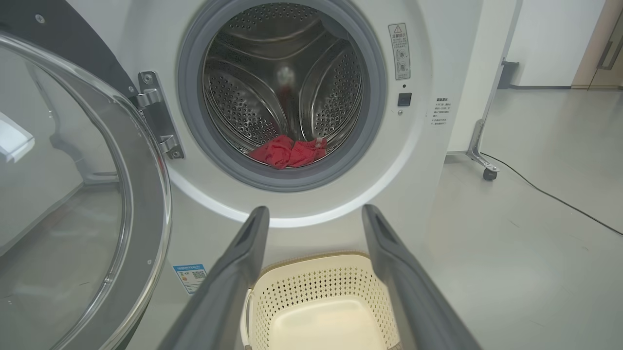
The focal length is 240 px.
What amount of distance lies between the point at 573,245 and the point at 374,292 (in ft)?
2.252

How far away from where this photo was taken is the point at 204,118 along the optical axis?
0.377 m

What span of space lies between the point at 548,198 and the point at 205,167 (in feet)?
3.962

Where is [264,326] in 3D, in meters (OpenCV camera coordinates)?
(-0.092, 0.309, 0.472)

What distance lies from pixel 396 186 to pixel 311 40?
0.390 m

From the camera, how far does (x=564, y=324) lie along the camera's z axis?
1.593 feet

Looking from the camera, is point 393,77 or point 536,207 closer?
point 393,77

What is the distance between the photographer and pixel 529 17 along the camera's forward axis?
2.320m

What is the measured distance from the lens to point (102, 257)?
0.806 feet

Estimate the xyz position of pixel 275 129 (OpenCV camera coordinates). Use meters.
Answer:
(-0.108, -0.125, 0.728)

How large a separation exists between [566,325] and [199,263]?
2.622 ft

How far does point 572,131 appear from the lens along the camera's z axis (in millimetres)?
1530

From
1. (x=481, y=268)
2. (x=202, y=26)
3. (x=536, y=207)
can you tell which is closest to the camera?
(x=202, y=26)

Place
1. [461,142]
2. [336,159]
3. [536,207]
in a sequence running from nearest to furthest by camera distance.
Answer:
[336,159] < [536,207] < [461,142]

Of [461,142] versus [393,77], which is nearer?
[393,77]

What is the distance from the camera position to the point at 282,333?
0.495m

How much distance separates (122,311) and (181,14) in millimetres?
346

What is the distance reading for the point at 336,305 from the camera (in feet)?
1.772

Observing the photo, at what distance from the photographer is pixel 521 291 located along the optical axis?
56.3 centimetres

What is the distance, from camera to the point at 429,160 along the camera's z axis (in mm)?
435

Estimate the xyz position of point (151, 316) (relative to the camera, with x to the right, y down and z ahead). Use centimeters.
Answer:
(-36.3, 33.2, 53.4)

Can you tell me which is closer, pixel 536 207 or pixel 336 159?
pixel 336 159

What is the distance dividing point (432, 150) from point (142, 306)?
0.453 meters
